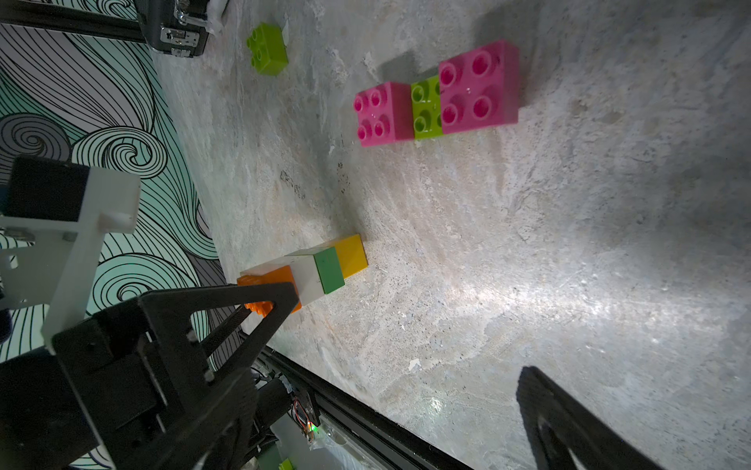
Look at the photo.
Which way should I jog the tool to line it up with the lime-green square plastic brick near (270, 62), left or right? left
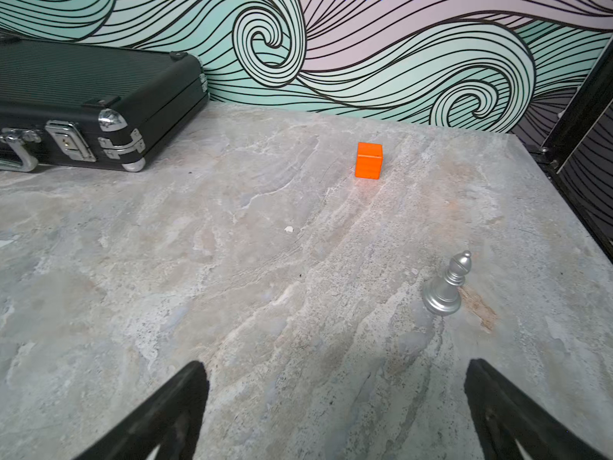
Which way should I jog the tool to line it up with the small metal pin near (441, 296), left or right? right
